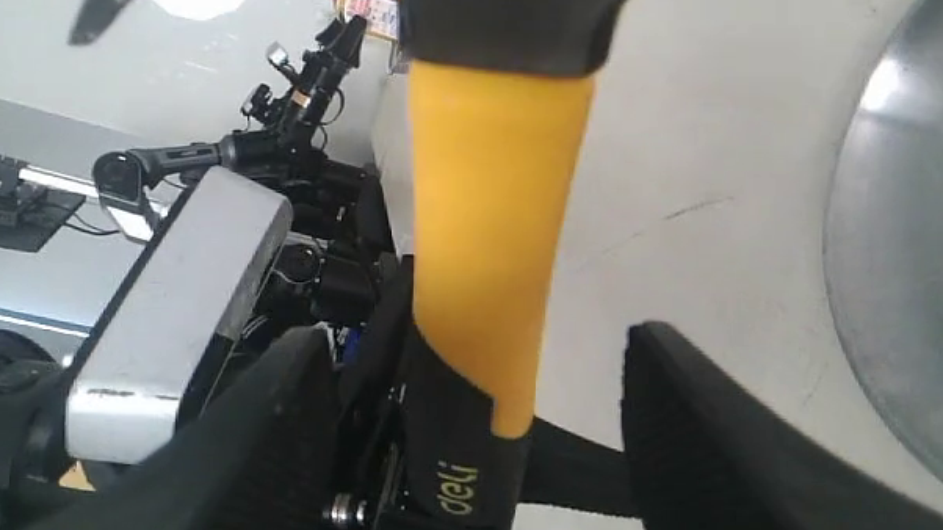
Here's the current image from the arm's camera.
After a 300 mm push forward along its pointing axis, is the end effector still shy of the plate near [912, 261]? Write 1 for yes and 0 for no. 0
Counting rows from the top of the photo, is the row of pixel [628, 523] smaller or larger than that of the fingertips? The row number is larger for pixel [628, 523].
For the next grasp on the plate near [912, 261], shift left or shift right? I'm going with right.
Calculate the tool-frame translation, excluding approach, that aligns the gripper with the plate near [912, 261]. Move 153 mm right and 52 mm down.
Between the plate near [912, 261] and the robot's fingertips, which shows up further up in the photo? In the photo, the plate near [912, 261] appears further up.
